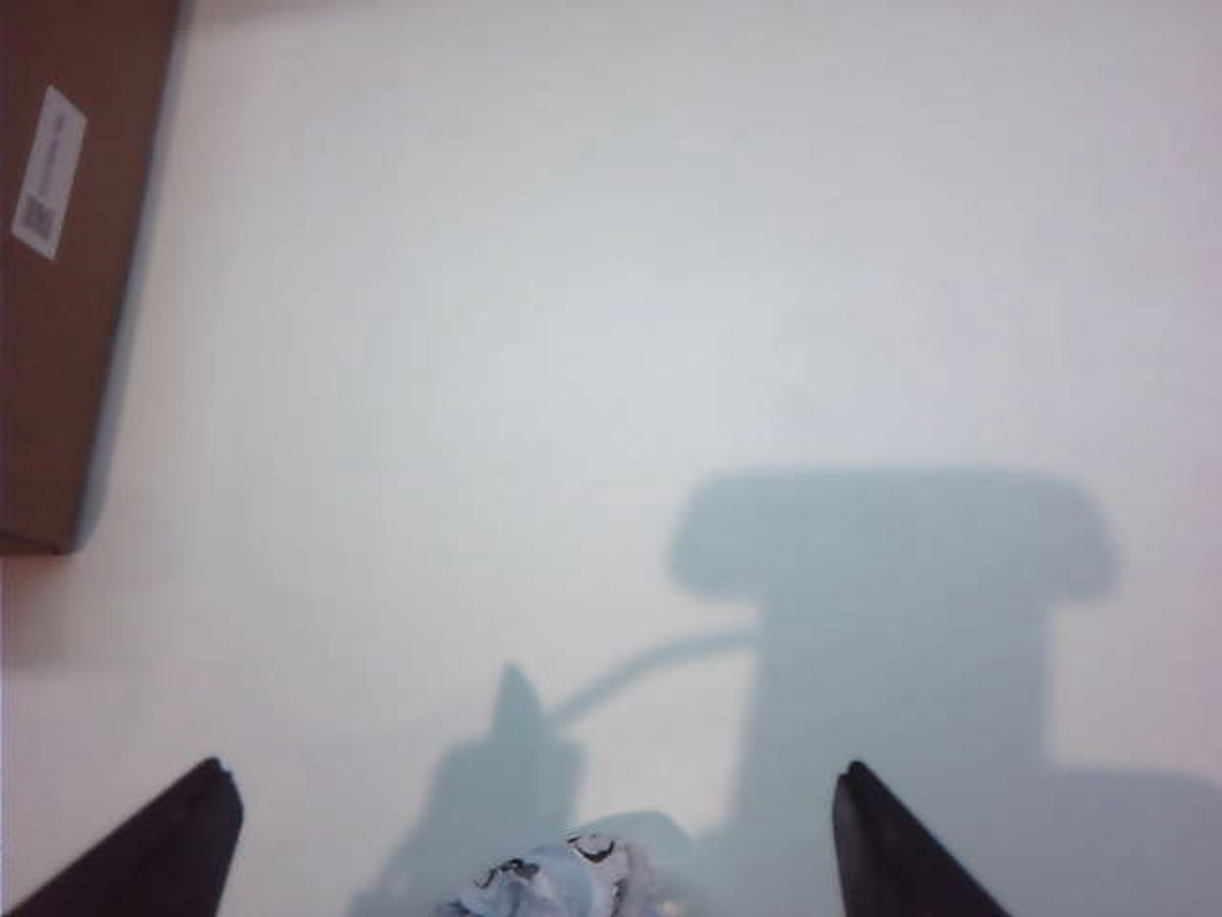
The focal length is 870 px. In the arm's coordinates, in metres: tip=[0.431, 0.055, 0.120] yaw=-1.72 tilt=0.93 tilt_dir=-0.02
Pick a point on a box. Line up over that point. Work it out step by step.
Box: pixel (67, 287)
Going straight down, the gripper lands at: (653, 794)
Offset right in the image ≈ -0.146 m
Offset up in the image ≈ 0.114 m
Image right, in the arm's axes = (cos(yaw), sin(yaw)) = (cos(-1.72), sin(-1.72)) = (-0.149, -0.989)
Image up, in the arm's axes = (-sin(yaw), cos(yaw)) = (0.989, -0.149)
Move = offset right · image right + offset up · image up = -0.146 · (-0.149, -0.989) + 0.114 · (0.989, -0.149) = (0.135, 0.127) m
New position = tip + move = (0.431, 0.055) + (0.135, 0.127) = (0.566, 0.182) m
Length of the move = √(0.135² + 0.127²) = 0.185 m
Lined up before moving (within 0.02 m)? 0.185 ≥ 0.02, so no
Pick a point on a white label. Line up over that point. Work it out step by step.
White label: pixel (48, 172)
Going straight down, the gripper lands at: (653, 794)
Offset right in the image ≈ -0.146 m
Offset up in the image ≈ 0.139 m
Image right, in the arm's axes = (cos(yaw), sin(yaw)) = (cos(-1.72), sin(-1.72)) = (-0.149, -0.989)
Image up, in the arm's axes = (-sin(yaw), cos(yaw)) = (0.989, -0.149)
Move = offset right · image right + offset up · image up = -0.146 · (-0.149, -0.989) + 0.139 · (0.989, -0.149) = (0.159, 0.124) m
New position = tip + move = (0.431, 0.055) + (0.159, 0.124) = (0.590, 0.179) m
Length of the move = √(0.159² + 0.124²) = 0.202 m
Lined up before moving (within 0.02 m)? 0.202 ≥ 0.02, so no
